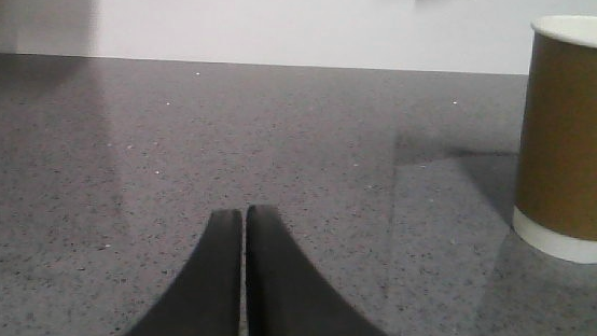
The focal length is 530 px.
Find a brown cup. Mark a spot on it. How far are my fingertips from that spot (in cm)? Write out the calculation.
Where the fingertips would meet: at (243, 241), depth ≈ 12.0 cm
Brown cup: at (555, 218), depth ≈ 30.4 cm
Forward = object depth − fingertip depth = 30.4 − 12.0 = 18.4 cm
Right of the fingertips ≈ 17.6 cm
Down from the fingertips ≈ 3.2 cm
Straight-line distance = √(forward² + right² + down²) = √(18.4² + 17.6² + 3.2²) = 25.7 cm
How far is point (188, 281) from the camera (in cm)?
8.5
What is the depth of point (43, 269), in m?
0.266
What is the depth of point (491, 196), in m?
0.357
